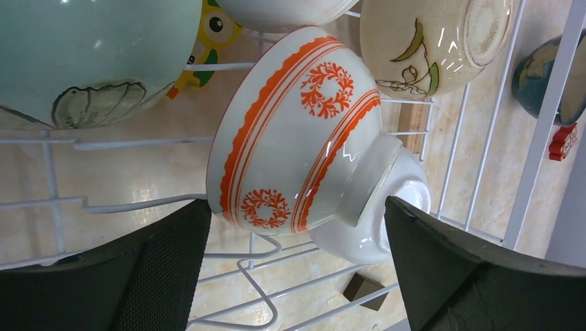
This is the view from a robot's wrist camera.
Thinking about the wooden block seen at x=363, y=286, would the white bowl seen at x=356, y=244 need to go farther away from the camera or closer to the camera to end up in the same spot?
Farther
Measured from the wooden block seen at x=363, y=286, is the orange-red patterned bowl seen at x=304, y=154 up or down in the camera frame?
Up
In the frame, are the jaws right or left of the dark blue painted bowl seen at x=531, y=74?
Left
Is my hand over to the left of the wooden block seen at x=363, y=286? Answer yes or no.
Yes
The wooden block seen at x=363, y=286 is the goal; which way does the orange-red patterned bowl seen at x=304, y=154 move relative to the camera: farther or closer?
Farther
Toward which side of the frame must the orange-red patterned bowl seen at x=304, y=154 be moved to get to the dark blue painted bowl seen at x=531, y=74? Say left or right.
Right
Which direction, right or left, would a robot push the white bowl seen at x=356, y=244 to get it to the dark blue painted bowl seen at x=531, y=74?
Right
